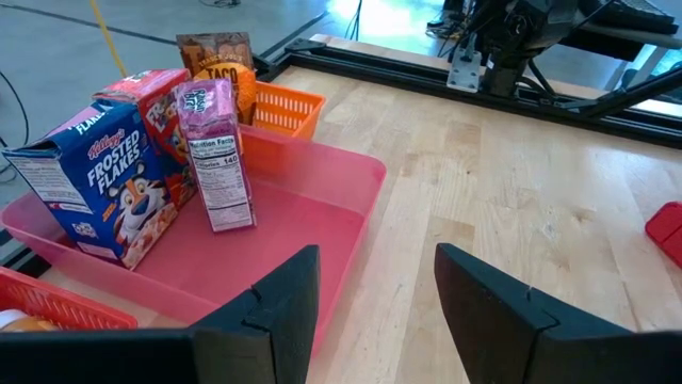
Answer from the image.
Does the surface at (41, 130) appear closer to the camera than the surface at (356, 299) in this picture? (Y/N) N
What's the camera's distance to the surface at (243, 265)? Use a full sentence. Looking through the camera, the surface at (243, 265) is about 306 millimetres away.
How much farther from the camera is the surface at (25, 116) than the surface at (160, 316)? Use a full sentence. Depth-wise, the surface at (25, 116) exceeds the surface at (160, 316) by 1597 millimetres.
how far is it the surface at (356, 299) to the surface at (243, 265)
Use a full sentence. The real-world distance between the surface at (356, 299) and the surface at (243, 265) is approximately 104 millimetres.
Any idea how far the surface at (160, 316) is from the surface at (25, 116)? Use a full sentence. distance from the surface at (160, 316) to the surface at (25, 116) is roughly 2318 millimetres
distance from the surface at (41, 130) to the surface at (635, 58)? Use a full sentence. The real-world distance between the surface at (41, 130) and the surface at (635, 58) is approximately 2451 millimetres.
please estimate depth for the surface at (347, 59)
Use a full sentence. The surface at (347, 59) is at a depth of 630 millimetres.
